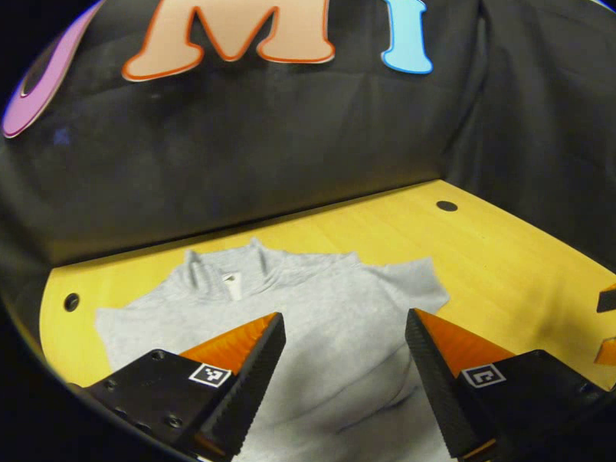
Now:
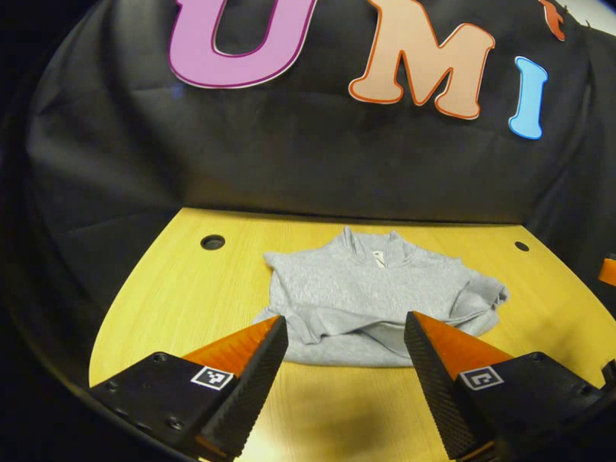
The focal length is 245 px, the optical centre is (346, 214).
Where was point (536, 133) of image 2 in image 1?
[425, 67]
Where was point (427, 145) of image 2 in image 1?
[259, 109]
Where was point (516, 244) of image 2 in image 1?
[439, 204]
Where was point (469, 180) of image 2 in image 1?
[342, 140]
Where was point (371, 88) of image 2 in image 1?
[154, 62]
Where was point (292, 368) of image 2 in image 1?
out of view
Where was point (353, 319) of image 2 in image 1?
hidden
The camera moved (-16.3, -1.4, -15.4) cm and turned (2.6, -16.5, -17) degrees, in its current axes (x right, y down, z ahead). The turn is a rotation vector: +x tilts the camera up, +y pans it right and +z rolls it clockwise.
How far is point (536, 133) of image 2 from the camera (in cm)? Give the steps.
In image 1: (425, 67)
Lens distortion: too large to triangulate
Depth by eye: about 51.9 cm
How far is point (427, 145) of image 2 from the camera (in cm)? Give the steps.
In image 1: (259, 109)
Lens distortion: too large to triangulate
Depth by eye: about 52.4 cm
